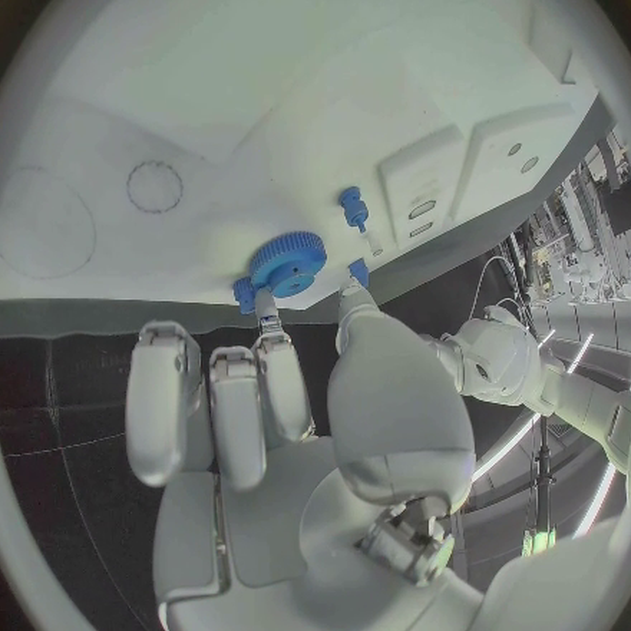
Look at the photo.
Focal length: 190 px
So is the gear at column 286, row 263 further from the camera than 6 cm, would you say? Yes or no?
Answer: yes
